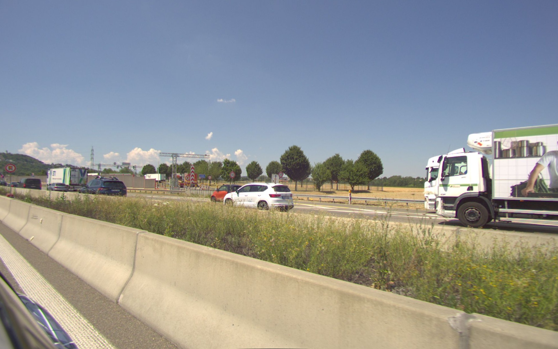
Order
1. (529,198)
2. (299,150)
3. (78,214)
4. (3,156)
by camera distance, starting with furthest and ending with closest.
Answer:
(299,150), (3,156), (529,198), (78,214)

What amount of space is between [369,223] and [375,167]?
71404mm

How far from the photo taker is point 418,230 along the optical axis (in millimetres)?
10098

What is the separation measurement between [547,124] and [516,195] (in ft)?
8.23

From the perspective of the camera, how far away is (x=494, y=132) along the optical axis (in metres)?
11.1

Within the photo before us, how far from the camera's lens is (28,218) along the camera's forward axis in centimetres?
797

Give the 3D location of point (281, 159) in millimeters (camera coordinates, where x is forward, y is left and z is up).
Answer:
(67270, -1570, 3151)

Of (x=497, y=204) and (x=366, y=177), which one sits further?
(x=366, y=177)

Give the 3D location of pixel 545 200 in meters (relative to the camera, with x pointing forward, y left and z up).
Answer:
(9.60, -8.97, -0.86)

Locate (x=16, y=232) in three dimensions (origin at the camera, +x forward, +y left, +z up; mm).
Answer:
(8016, 7140, -1589)

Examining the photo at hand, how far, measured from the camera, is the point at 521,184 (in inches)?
409

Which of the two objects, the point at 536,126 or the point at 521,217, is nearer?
the point at 536,126

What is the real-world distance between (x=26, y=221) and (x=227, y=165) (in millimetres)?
65637

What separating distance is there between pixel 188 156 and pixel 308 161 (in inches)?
1101

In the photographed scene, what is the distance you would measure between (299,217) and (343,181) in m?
59.8

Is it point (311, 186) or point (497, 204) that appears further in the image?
point (311, 186)

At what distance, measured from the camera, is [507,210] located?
34.4ft

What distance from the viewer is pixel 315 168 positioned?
2660 inches

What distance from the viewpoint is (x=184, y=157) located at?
5112cm

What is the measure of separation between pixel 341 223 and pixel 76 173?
51.5 metres

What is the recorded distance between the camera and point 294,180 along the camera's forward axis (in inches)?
2672

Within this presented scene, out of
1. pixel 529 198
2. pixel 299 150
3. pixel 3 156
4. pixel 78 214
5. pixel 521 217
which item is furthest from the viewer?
pixel 299 150

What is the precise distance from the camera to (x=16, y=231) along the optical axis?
8052mm
